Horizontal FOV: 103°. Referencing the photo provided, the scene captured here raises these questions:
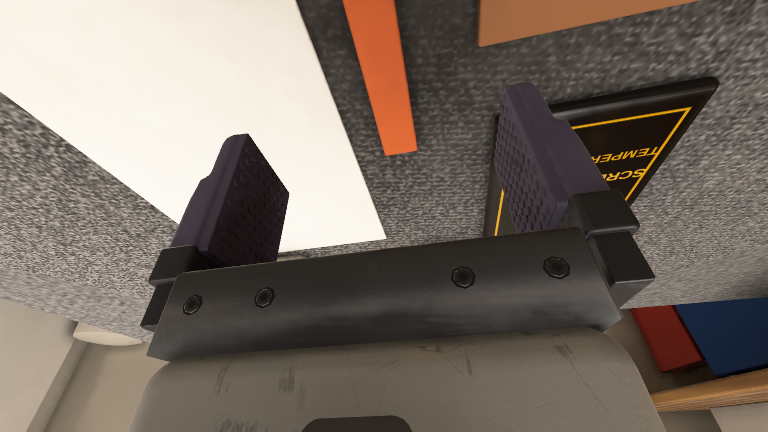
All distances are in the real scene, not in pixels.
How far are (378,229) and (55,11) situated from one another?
29.1 centimetres

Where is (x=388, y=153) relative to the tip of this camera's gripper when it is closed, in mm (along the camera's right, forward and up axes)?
(6, 132, 24)

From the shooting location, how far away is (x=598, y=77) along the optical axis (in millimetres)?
217

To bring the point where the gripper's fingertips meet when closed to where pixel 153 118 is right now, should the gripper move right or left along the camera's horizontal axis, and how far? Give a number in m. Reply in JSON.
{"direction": "left", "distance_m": 0.170}

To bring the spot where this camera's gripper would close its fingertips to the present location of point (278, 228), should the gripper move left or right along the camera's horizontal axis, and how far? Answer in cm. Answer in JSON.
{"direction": "left", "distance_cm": 4.3}

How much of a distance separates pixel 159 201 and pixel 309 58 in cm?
22.8

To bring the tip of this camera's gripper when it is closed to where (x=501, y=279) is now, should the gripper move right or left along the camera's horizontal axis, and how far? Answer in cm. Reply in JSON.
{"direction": "right", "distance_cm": 2.5}

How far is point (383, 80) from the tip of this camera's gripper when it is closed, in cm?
10.0

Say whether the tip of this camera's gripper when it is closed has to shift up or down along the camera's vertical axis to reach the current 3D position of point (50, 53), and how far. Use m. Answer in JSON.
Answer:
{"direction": "up", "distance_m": 0.073}

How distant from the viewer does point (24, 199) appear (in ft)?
1.015

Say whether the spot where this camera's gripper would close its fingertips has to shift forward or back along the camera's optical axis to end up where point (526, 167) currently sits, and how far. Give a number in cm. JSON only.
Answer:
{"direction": "back", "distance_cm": 3.6}

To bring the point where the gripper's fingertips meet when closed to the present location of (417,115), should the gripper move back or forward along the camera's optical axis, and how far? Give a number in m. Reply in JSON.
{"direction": "forward", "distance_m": 0.111}

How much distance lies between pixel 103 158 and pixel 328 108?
0.665 ft

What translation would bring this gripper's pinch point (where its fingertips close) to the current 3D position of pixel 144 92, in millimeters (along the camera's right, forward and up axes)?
(-164, 87, 58)

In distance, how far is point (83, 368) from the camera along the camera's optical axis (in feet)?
4.914

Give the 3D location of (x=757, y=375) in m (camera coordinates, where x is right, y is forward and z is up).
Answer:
(0.580, 0.482, -0.248)

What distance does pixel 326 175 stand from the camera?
0.942 ft

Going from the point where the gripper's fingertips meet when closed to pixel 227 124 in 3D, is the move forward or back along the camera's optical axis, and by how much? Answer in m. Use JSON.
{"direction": "forward", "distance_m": 0.110}

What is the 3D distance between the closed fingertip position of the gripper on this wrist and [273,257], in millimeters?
62

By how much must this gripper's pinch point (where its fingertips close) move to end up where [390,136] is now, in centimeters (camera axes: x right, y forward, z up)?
(0.7, 11.7, 3.5)
